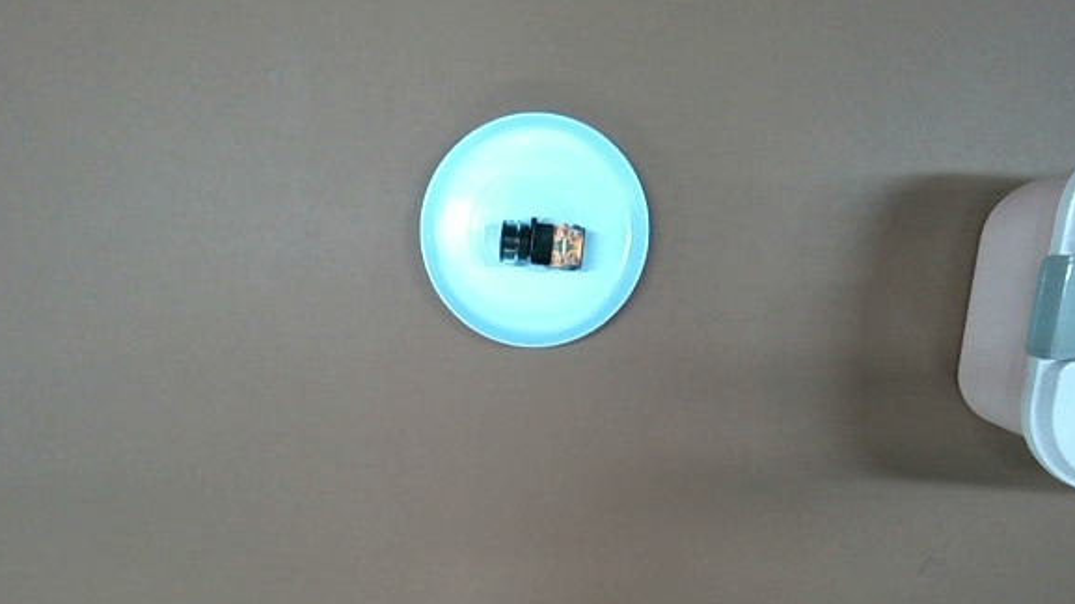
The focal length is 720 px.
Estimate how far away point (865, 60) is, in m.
0.569
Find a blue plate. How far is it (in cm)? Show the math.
Pixel: (526, 166)
Edges: (534, 114), (534, 345)
Apparent size = 345 − 114 = 231 px
True size ≈ 18.4 cm
Depth = focal length × true size ÷ apparent size = 720 × 18.4 ÷ 231 = 57.4 cm
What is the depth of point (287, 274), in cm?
61.3
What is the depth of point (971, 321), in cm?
57.9
